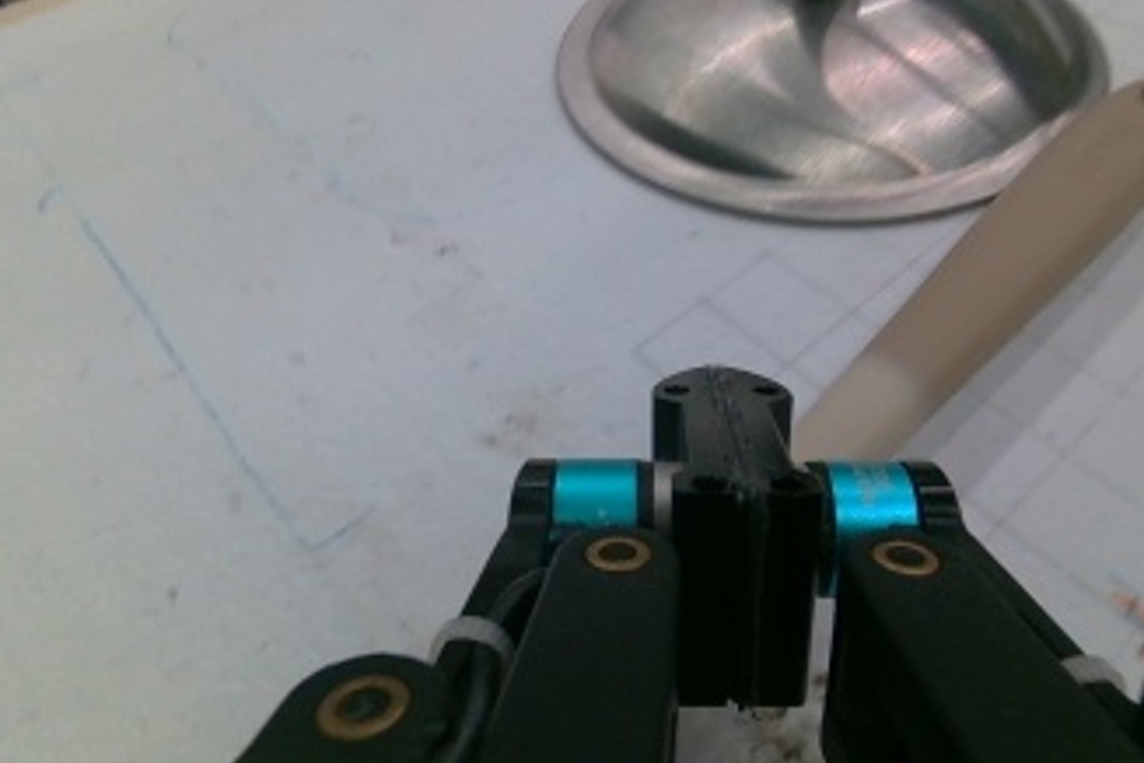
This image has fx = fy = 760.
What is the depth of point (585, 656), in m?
0.055
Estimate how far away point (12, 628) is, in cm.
12.8
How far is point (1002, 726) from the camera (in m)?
0.048
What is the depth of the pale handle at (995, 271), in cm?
14.5
